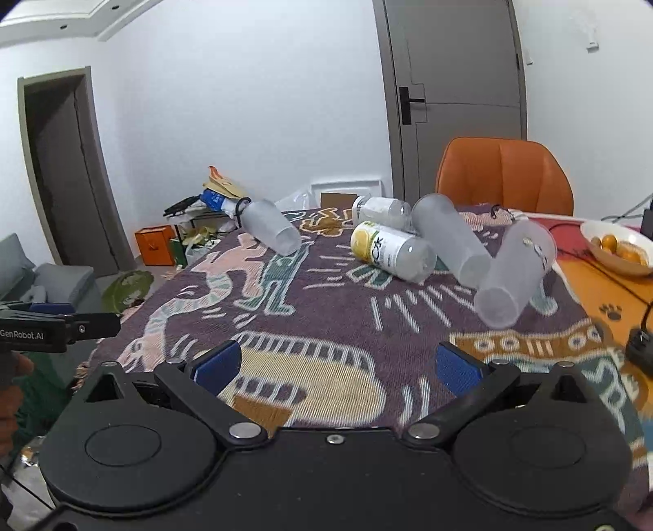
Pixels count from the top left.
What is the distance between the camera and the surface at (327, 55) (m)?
Roughly 1.516 metres.
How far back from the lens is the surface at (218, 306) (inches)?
The camera is 16.5 inches from the surface at (218, 306).
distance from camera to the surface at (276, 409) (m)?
Roughly 0.257 metres from the viewpoint.
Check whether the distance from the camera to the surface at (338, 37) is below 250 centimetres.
yes
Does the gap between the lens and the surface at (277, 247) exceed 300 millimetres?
yes
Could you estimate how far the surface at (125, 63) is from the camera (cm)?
Maybe 165.8 centimetres.
